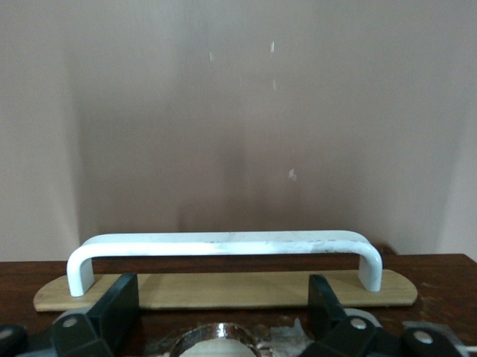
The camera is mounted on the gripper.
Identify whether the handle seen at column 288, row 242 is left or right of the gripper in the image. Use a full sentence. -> In this image, the handle seen at column 288, row 242 sits on the gripper's right.
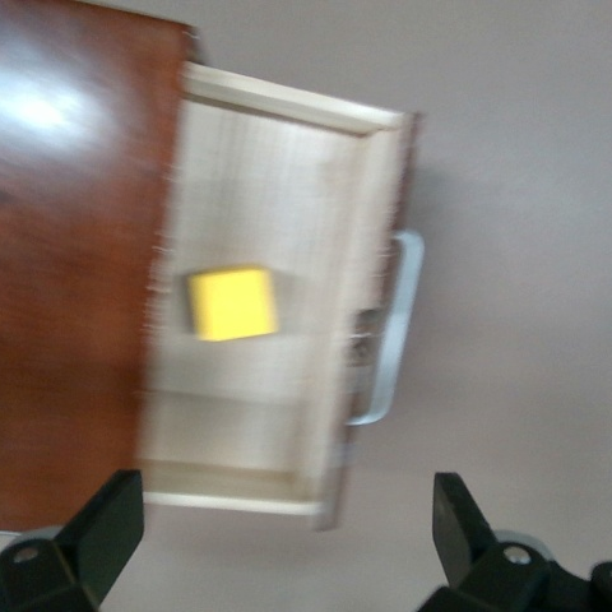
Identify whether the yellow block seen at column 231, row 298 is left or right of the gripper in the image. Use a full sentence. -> In this image, the yellow block seen at column 231, row 298 sits on the gripper's left.
